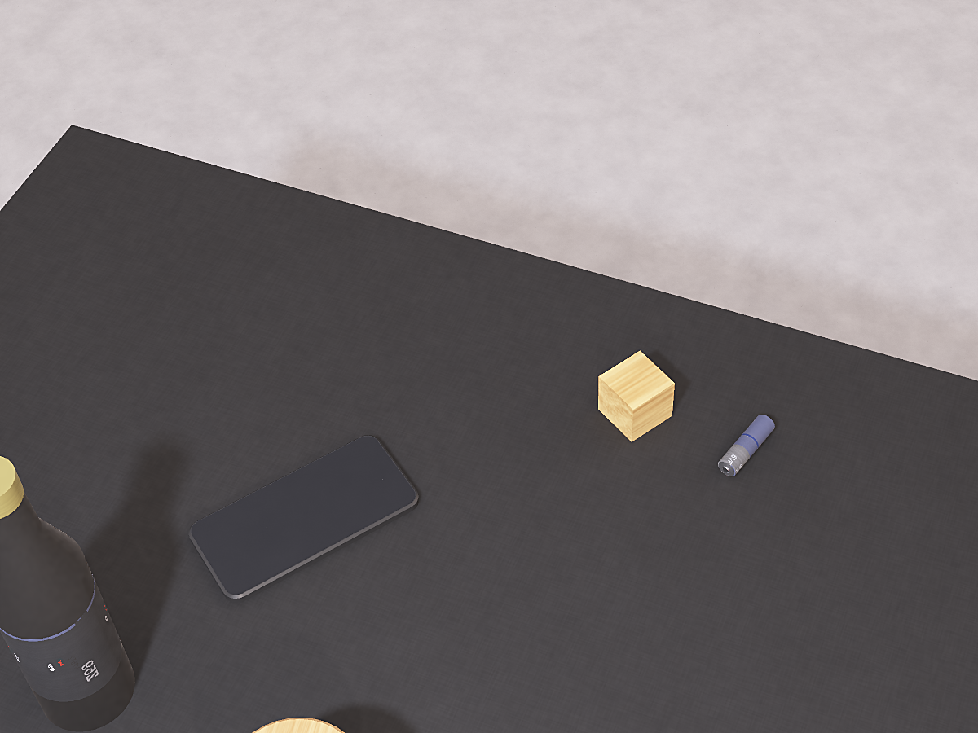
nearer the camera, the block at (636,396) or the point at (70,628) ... The point at (70,628)
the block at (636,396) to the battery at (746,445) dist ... 3.2 inches
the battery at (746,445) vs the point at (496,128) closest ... The battery at (746,445)
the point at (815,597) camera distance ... 41.7 inches
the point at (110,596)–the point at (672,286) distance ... 59.4 inches
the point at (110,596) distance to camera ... 42.5 inches
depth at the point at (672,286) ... 97.1 inches
